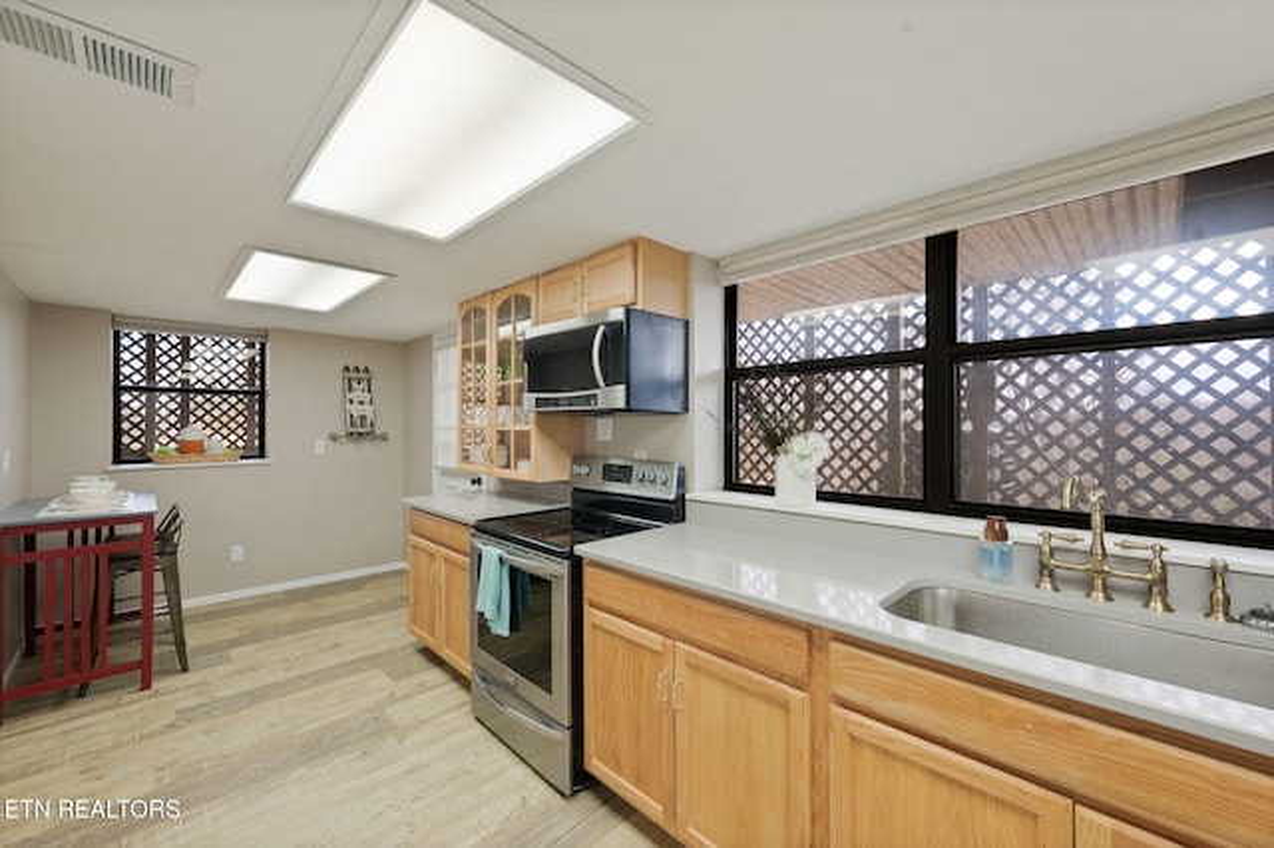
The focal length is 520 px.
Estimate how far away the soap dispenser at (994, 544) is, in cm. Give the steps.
Opposite edges: (996, 515), (996, 581)
Real span ≈ 19.2 cm
Span in the image = 581 - 515 = 66 px
Distance from the camera = focal length * real span / span in the image = 520 * 19.2 / 66 = 151.3 cm
